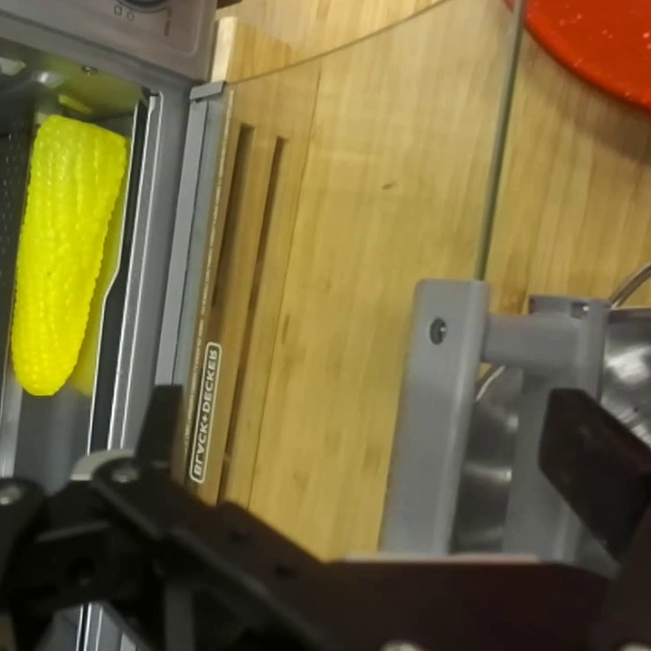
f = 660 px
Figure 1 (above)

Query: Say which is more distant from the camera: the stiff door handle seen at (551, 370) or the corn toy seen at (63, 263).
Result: the corn toy
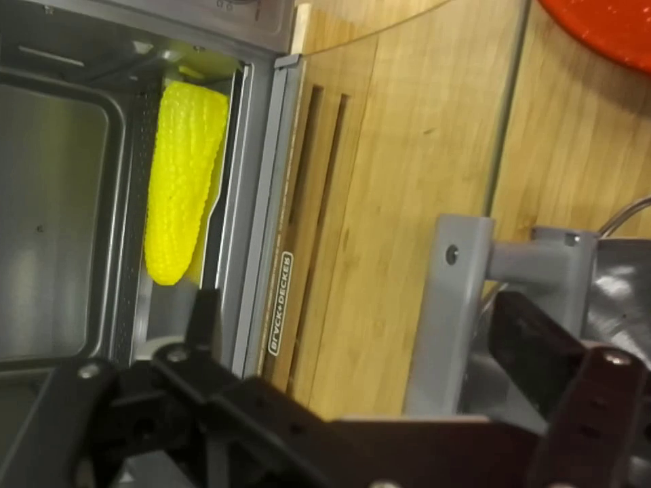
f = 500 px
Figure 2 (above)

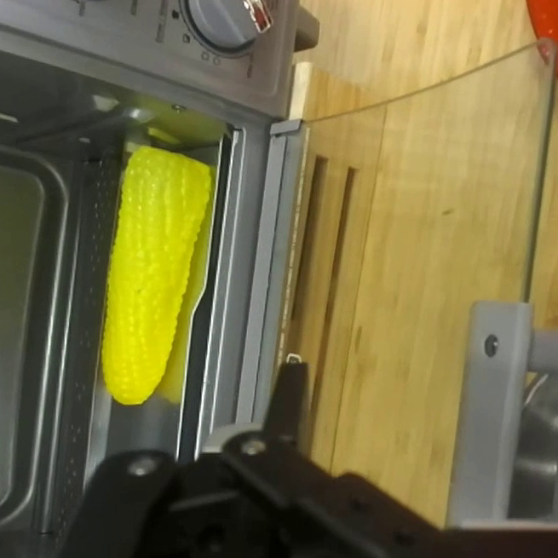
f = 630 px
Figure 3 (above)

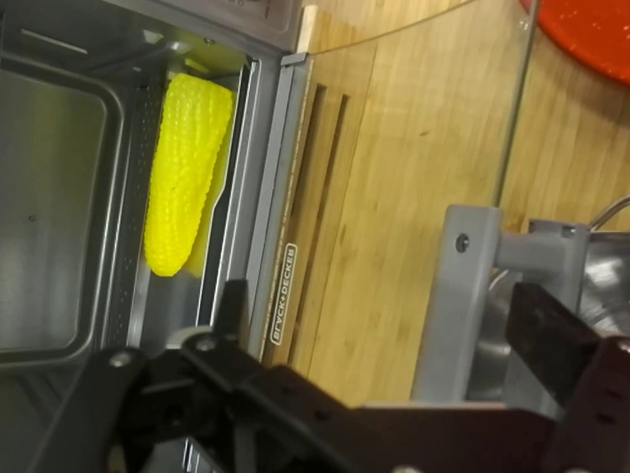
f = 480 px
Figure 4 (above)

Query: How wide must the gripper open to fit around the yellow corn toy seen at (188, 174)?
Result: roughly 4.7cm
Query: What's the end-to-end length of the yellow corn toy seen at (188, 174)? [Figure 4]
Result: roughly 15.7cm
